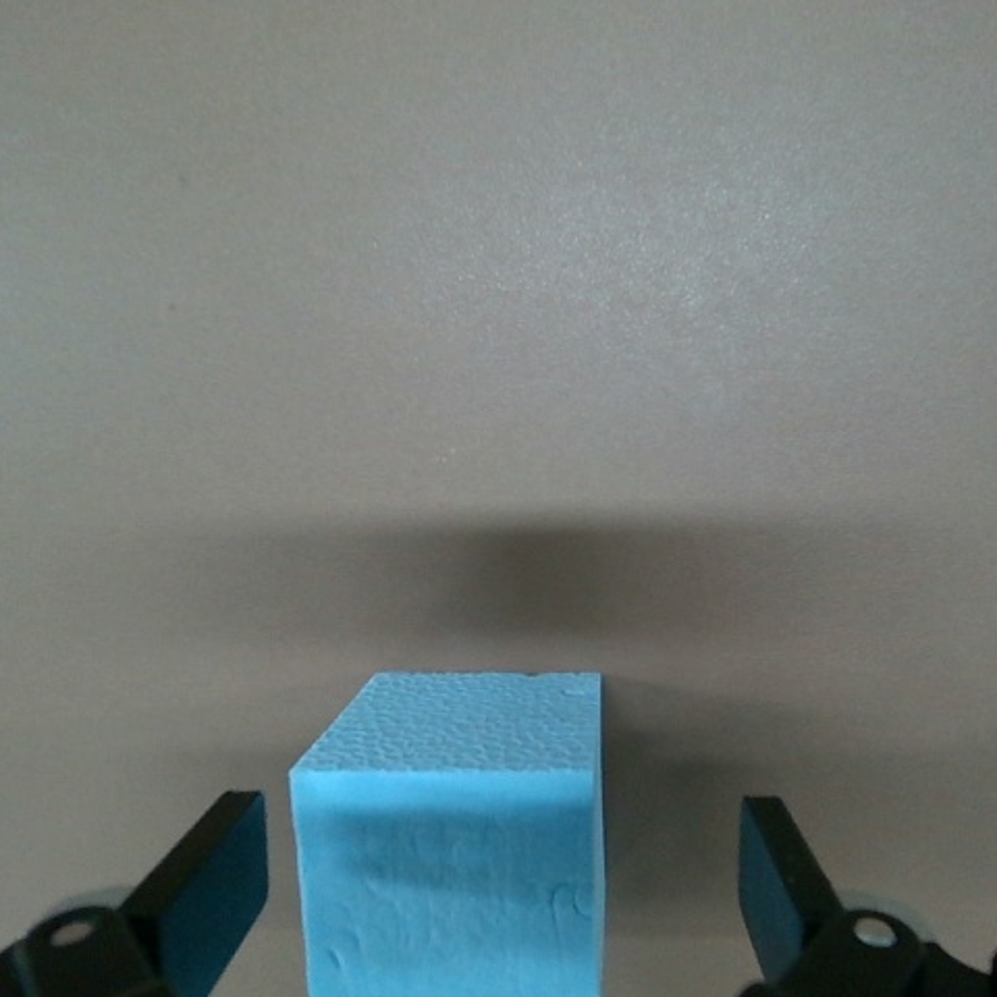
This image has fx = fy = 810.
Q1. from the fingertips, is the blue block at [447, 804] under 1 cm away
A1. No

